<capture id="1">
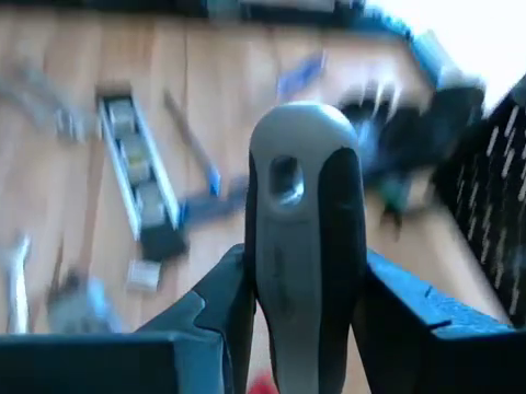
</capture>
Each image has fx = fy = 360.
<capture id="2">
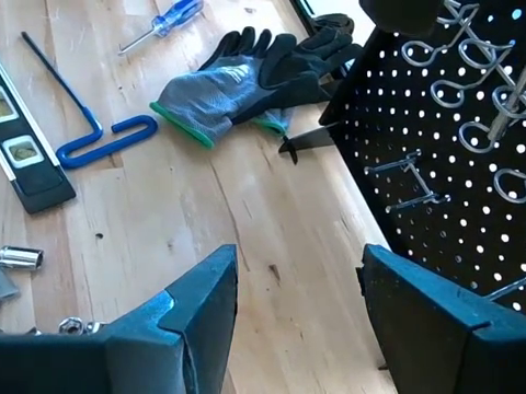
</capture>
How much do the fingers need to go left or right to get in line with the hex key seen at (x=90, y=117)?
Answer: Left 192 mm
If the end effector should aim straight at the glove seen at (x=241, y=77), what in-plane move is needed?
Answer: Left 44 mm; up 42 mm
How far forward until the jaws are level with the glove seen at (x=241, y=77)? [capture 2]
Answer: 351 mm
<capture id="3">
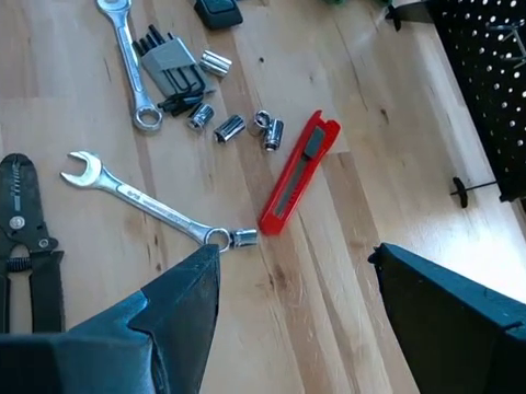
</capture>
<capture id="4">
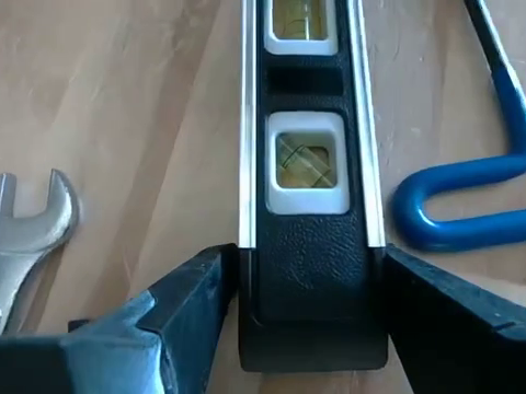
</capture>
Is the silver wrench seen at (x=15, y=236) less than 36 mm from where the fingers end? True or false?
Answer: False
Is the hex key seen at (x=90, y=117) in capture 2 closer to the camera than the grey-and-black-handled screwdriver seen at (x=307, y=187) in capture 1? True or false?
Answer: False
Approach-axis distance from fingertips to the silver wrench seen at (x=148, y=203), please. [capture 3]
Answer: 165 mm
